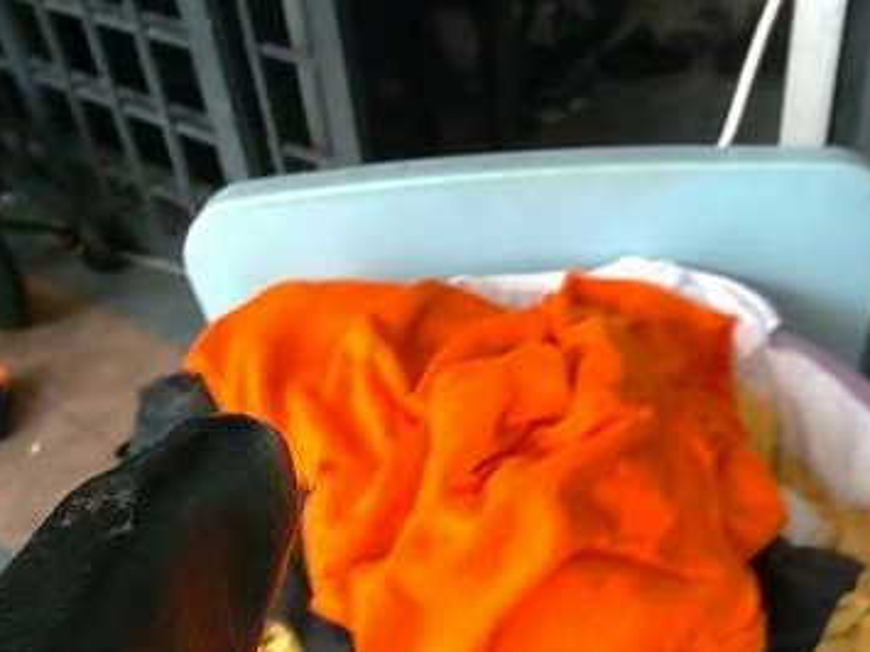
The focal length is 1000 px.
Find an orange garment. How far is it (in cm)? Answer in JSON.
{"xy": [545, 503], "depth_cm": 29.5}
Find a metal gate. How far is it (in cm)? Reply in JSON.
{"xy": [136, 8], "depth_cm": 137.3}
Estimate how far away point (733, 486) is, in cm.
35.1
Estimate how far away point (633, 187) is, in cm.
51.4
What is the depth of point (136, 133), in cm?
155.9
